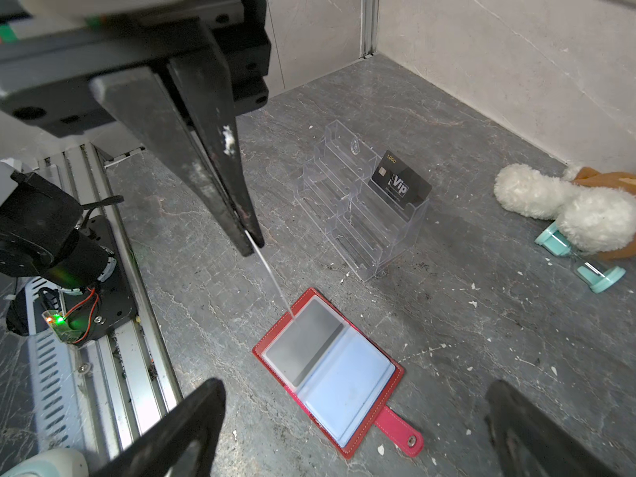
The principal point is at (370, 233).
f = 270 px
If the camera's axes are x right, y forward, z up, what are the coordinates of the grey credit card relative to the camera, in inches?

(-3.0, 12.9, -5.1)

